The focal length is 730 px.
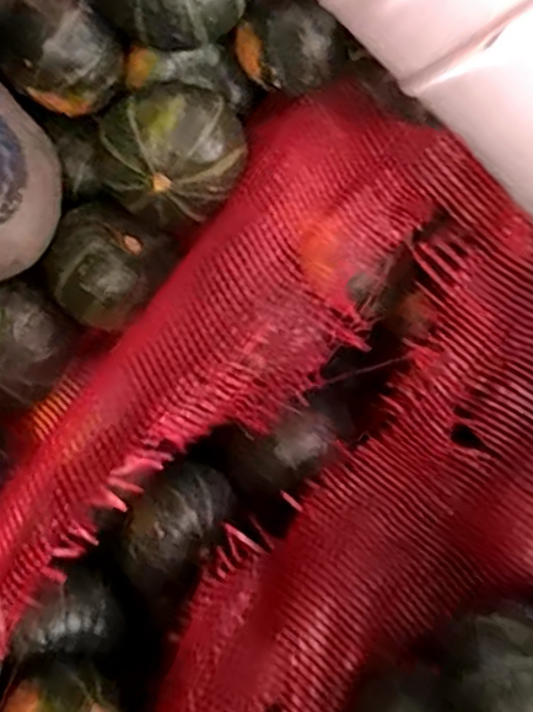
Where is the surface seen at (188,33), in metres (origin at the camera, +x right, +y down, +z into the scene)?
(-0.047, -0.194, 0.424)

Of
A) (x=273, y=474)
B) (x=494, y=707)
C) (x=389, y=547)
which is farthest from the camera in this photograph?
(x=273, y=474)

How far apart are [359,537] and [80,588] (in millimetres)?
196

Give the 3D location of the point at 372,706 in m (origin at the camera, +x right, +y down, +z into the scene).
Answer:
(0.057, 0.189, 0.409)

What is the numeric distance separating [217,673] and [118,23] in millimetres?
402

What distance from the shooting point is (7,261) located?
1.435 feet

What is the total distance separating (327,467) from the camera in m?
0.475

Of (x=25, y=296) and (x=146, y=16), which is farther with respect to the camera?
(x=25, y=296)

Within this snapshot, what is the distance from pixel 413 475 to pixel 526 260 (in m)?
0.148

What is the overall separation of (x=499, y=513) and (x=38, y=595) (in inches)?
11.85

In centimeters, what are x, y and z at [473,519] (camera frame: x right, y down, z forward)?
(12.4, 9.7, 44.9)

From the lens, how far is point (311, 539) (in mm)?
465

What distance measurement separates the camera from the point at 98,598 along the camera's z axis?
1.669 ft

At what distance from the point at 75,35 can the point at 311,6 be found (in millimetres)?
144

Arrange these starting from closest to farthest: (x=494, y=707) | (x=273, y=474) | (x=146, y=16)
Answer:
(x=494, y=707), (x=146, y=16), (x=273, y=474)

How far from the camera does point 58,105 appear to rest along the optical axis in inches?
17.98

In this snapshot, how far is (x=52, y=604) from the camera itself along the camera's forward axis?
0.494m

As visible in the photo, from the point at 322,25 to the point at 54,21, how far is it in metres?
0.162

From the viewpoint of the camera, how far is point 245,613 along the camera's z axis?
45.4 centimetres

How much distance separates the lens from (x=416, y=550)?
1.493ft

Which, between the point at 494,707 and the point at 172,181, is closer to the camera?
the point at 494,707

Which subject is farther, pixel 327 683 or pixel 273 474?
pixel 273 474

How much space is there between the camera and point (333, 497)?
0.470m
